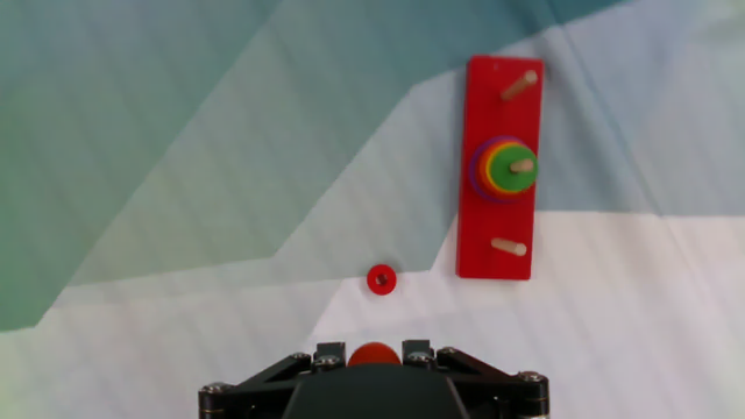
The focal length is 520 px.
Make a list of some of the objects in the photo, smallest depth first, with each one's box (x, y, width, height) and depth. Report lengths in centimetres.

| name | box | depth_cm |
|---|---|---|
| green ring | [488, 145, 50, 47] | 39.1 |
| red peg board | [456, 56, 88, 224] | 42.3 |
| red ring | [367, 264, 30, 32] | 42.5 |

